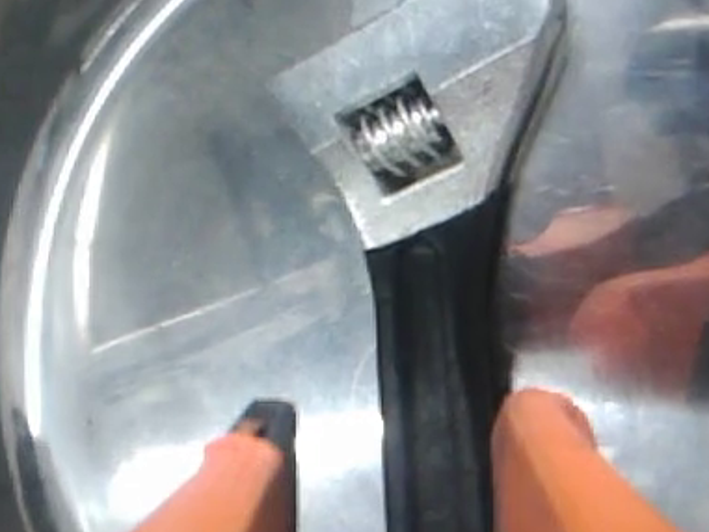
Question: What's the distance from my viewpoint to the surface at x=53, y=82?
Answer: 7.0 in

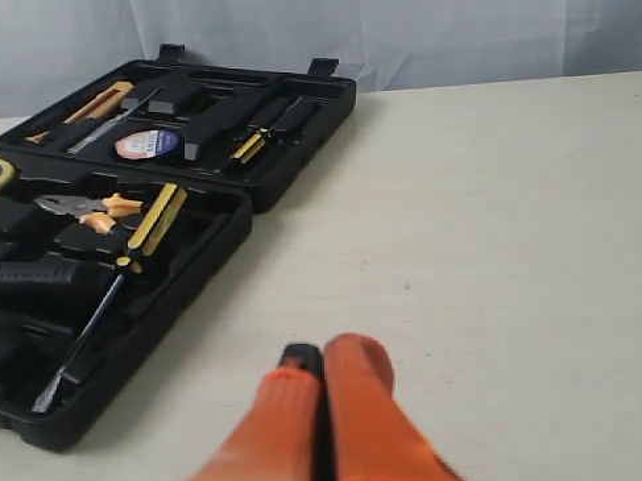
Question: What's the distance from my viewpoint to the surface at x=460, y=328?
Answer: 14.8 in

